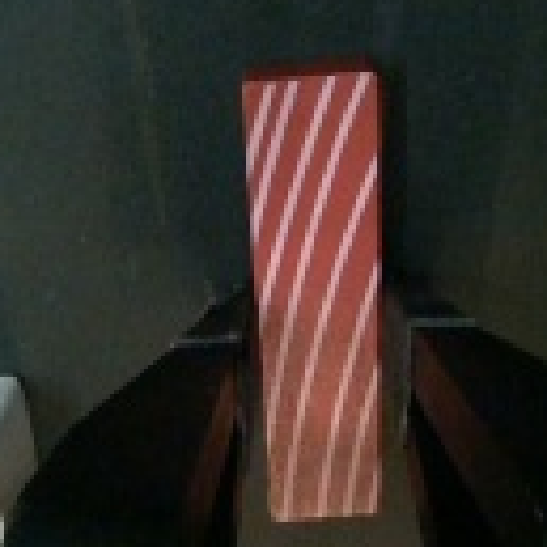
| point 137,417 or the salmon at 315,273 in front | Point 137,417. |
